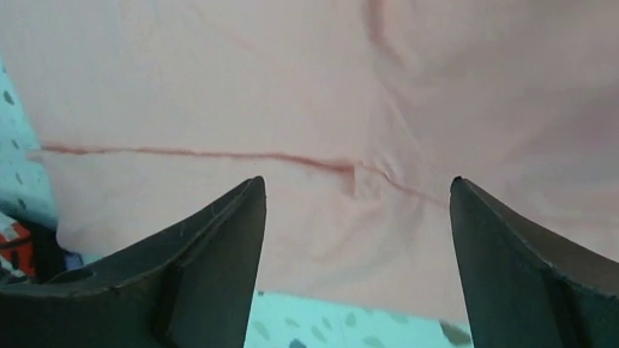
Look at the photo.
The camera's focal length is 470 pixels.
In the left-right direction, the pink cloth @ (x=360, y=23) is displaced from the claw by 1 mm right.
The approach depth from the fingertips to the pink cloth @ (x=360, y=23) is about 113 mm.
